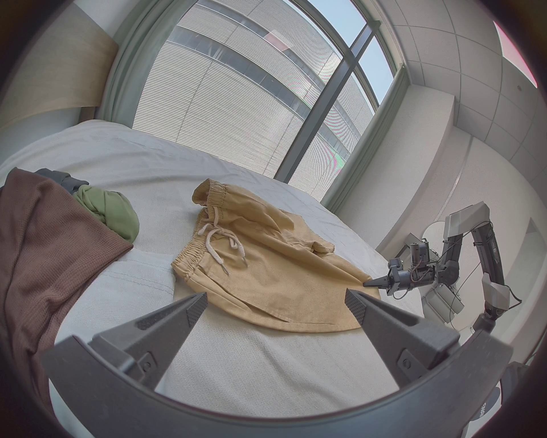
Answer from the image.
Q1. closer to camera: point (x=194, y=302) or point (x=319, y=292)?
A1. Point (x=194, y=302).

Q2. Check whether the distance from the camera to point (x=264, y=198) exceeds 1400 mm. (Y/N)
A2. N.

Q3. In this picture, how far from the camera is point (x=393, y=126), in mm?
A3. ~1562 mm.

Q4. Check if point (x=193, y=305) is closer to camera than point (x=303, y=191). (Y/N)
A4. Y.

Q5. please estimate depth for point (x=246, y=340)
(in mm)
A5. ~148 mm.

